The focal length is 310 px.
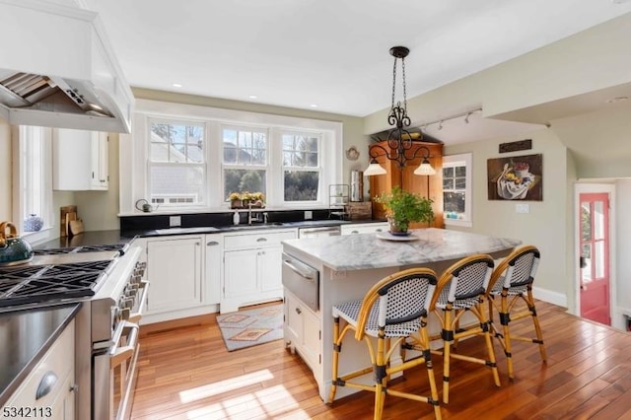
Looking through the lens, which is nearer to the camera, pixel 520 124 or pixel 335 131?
pixel 520 124

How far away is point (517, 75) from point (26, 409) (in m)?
3.58

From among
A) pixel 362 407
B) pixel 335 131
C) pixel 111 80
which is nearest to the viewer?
pixel 111 80

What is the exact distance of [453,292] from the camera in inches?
73.5

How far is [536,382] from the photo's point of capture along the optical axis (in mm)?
2146

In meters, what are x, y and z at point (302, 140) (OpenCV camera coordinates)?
(-0.20, -1.06, 4.71)

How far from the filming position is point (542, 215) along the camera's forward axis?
3803mm

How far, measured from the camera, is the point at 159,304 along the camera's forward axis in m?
3.15

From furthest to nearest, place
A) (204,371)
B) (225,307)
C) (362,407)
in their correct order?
1. (225,307)
2. (204,371)
3. (362,407)

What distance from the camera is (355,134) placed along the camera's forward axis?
16.0ft

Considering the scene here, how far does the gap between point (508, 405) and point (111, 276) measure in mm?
2426

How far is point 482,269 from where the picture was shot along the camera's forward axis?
200 cm

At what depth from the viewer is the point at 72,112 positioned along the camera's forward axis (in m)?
1.80

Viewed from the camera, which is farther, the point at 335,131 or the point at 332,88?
the point at 335,131

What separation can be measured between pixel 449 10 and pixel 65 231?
12.0 feet

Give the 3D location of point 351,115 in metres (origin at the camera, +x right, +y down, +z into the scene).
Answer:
(0.56, -1.47, 4.82)

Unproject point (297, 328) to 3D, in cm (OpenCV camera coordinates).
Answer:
(-14, 93, 242)

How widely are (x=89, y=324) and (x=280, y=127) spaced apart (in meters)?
3.62

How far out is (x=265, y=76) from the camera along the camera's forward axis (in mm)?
3217

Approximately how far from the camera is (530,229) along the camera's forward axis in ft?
12.9

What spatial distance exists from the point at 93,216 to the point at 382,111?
152 inches

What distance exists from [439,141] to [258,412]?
452cm

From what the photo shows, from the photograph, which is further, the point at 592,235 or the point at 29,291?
the point at 592,235
